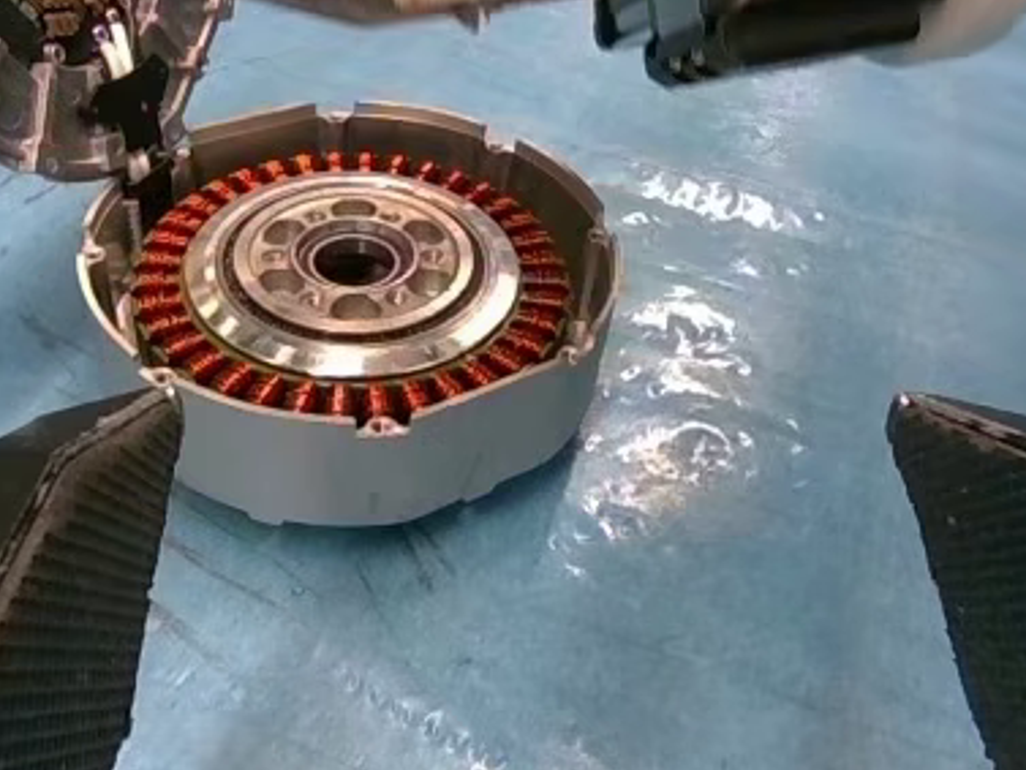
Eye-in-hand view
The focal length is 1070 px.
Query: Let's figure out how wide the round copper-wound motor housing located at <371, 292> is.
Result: approximately 8.5 cm
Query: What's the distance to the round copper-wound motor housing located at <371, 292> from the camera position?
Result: approximately 18.4 cm
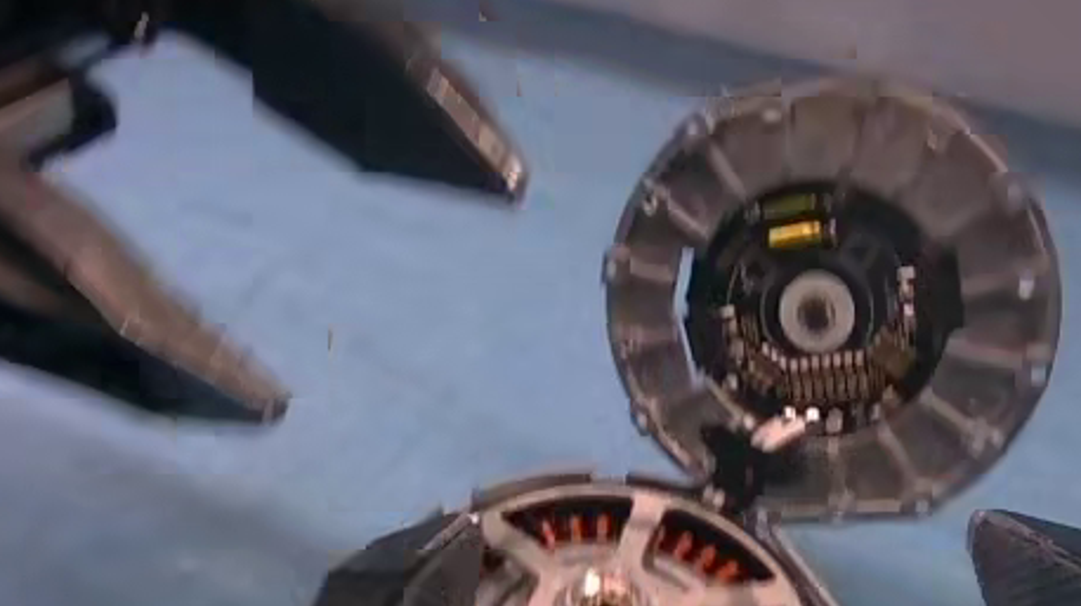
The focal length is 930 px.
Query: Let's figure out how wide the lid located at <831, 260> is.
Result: approximately 9.1 cm
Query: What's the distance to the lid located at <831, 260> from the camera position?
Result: approximately 19.0 cm
